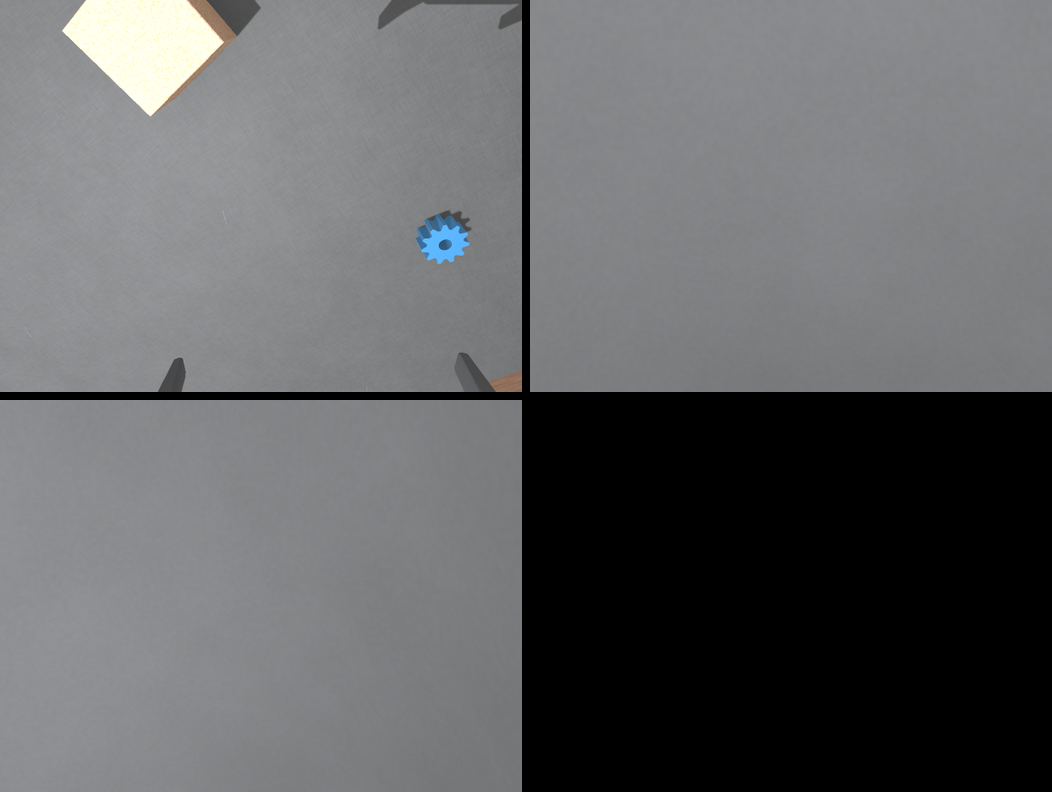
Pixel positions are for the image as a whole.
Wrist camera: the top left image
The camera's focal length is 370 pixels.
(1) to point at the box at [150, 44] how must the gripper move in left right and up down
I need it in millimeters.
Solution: Left: 107 millimetres and up: 74 millimetres.
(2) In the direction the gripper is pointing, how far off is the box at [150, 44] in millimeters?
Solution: 208 millimetres.
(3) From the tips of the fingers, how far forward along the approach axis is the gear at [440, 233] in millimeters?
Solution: 237 millimetres.
